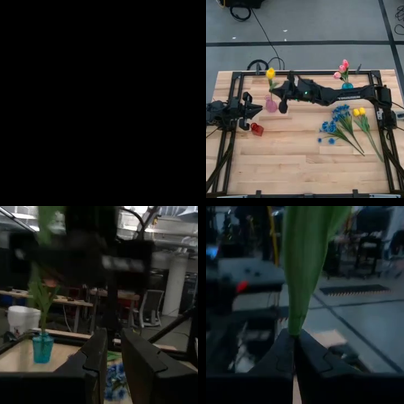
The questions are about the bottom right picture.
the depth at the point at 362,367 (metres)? Looks like 0.51 m.
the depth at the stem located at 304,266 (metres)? Looks like 0.09 m.
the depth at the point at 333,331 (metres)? Looks like 0.67 m.
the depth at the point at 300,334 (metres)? Looks like 0.10 m.
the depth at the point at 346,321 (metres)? Looks like 2.56 m.
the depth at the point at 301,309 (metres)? Looks like 0.10 m.
